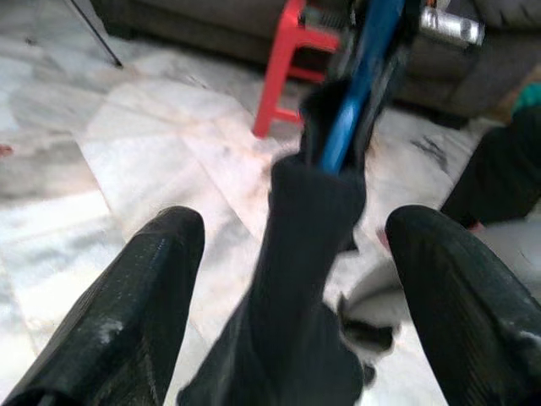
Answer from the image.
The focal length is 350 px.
i need the depth for the point at (395, 382)
(a) 838 mm (b) 504 mm
(a)

Which is the more faraway one, the point at (200, 233) or the point at (40, 128)?
(a) the point at (40, 128) (b) the point at (200, 233)
(a)

how far away is the point at (464, 240) from the camera in this shot
(a) 152 mm (b) 74 mm
(b)

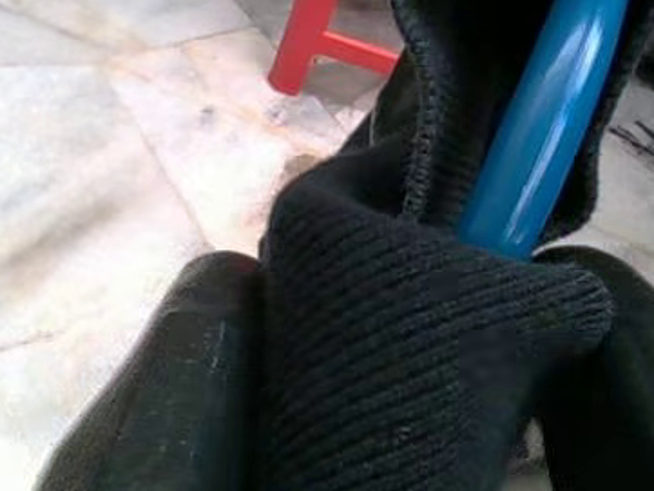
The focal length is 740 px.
i need the depth for the point at (517, 129)
(a) 37 mm (b) 79 mm
(b)

Which is the more faraway one, the point at (142, 86) or the point at (225, 403)?
(a) the point at (225, 403) (b) the point at (142, 86)
(b)

how far away is the point at (144, 276) from the camera in this shot
(a) 1779 mm (b) 3409 mm (c) 485 mm (d) 928 mm
(d)

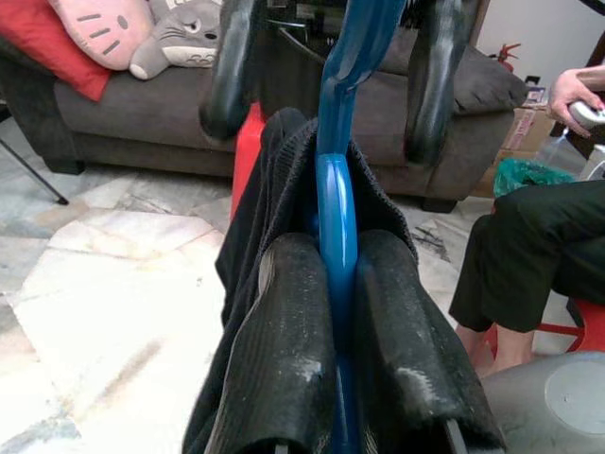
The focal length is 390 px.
i need the depth for the point at (517, 180)
(a) 1301 mm (b) 6005 mm (c) 2795 mm (d) 606 mm
(a)

Which is the more faraway one, the point at (90, 216) or the point at (114, 276)?
(a) the point at (114, 276) (b) the point at (90, 216)
(b)

how far away is the point at (456, 314) from the camera in this shot
(a) 1268 mm (b) 897 mm (c) 1793 mm (d) 634 mm
(b)

